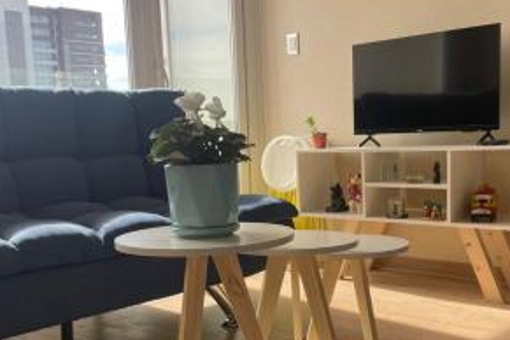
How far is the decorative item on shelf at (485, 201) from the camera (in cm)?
299.6
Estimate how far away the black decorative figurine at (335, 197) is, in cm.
355.7
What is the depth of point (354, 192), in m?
3.55
